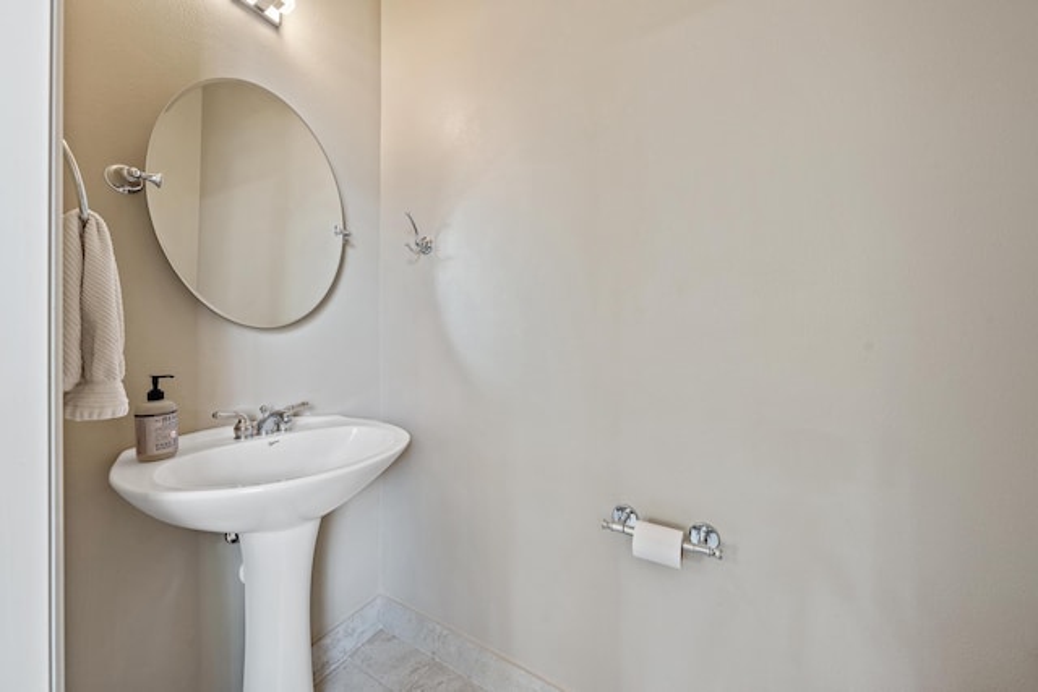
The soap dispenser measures 84 millimeters across.
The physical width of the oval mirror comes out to 432 millimeters.
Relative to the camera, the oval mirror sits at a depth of 1102 millimeters.
